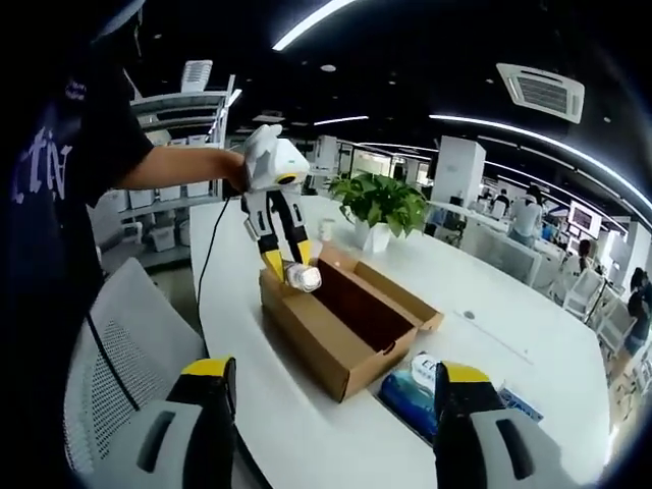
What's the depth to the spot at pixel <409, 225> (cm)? about 78.1 centimeters
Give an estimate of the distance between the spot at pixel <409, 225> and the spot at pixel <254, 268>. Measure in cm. about 57.1 centimeters
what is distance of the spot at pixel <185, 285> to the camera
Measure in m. about 1.637 meters
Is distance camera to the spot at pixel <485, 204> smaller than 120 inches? no
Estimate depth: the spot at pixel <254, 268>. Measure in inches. about 23.9 inches
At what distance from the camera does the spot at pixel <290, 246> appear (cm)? about 30.9 centimeters
